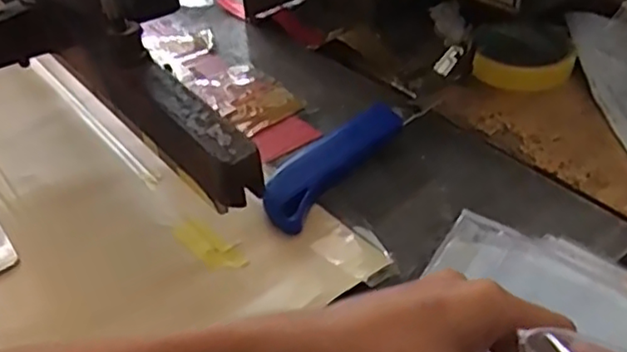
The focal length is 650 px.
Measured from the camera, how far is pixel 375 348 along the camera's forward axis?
235mm

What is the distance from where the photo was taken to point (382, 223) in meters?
0.405

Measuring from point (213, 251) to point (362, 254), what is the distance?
0.090m

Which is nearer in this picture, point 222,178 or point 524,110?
point 222,178

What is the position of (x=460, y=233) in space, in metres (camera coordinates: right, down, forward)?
(0.075, 0.030, 0.330)

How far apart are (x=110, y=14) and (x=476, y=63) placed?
0.294 metres

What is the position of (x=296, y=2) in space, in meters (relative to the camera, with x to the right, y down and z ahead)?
(-0.017, -0.179, 0.671)

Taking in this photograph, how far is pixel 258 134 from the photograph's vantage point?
487 mm

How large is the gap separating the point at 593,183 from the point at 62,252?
0.345 m

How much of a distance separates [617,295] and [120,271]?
0.272 m

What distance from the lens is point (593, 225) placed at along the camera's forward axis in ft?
1.306

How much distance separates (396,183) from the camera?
1.427 feet

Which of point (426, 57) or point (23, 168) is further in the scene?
point (426, 57)

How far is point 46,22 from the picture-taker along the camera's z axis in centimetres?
43.4

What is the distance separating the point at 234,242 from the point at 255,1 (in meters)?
0.335

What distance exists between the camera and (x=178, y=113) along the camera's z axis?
35.1 centimetres

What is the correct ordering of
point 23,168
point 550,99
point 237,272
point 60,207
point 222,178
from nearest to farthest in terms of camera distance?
point 222,178 < point 237,272 < point 60,207 < point 23,168 < point 550,99

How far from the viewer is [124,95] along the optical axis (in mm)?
403

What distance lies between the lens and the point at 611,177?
438mm

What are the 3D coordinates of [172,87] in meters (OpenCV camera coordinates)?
(-0.079, -0.049, 0.367)

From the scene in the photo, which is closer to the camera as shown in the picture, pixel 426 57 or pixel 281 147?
pixel 281 147

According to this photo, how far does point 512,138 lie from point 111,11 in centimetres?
28.9

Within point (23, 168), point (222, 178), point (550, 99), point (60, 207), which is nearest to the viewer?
point (222, 178)
